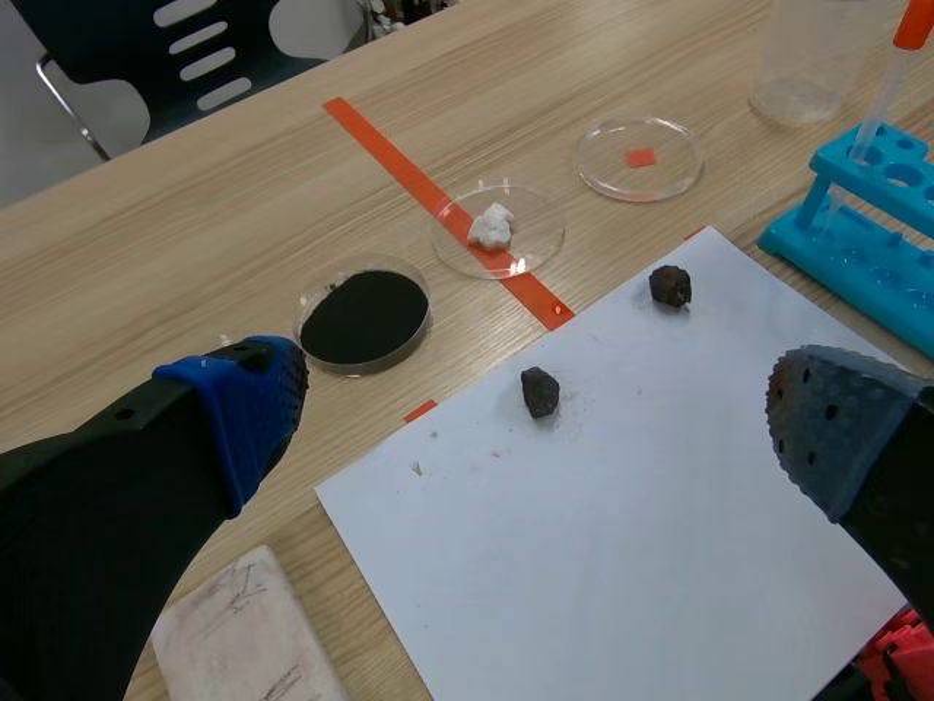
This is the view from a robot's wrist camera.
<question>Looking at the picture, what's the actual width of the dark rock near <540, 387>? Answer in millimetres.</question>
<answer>Close to 19 mm.</answer>
